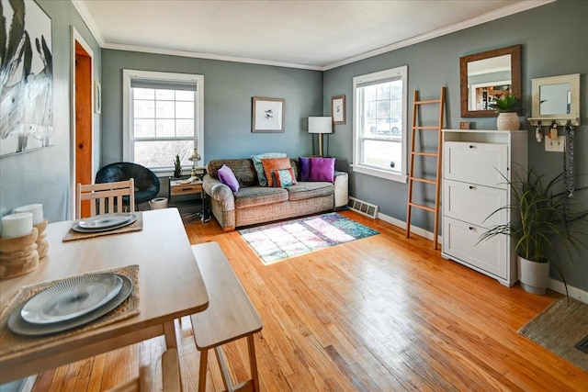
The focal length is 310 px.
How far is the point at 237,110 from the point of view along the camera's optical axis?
198 inches

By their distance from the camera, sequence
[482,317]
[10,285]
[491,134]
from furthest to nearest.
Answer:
[491,134]
[482,317]
[10,285]

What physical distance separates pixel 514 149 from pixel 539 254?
899mm

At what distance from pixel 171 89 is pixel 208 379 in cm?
408

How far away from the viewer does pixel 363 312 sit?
2.33 m

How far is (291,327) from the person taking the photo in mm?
2166

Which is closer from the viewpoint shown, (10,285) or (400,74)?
(10,285)

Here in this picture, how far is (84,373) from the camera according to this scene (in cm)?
174

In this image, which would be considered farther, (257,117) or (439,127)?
(257,117)

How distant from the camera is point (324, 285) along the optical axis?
2.75 m

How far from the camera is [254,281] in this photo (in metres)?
2.83

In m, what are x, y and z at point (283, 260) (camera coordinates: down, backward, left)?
(0.67, -3.26, 0.11)

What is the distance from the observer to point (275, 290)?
105 inches

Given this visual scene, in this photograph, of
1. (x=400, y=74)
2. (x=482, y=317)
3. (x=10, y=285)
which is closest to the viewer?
(x=10, y=285)

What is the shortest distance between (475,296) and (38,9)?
354 centimetres

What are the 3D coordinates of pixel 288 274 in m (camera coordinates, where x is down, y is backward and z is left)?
(0.74, -2.96, 0.06)

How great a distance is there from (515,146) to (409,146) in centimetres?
149

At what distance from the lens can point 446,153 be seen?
3.14 metres

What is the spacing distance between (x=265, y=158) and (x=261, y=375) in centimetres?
354

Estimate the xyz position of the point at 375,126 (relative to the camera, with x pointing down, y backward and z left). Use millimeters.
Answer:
(-1043, -4695, -1214)

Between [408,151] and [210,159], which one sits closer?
[408,151]

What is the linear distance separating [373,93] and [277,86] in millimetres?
1627

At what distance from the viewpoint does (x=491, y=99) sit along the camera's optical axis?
3.02m
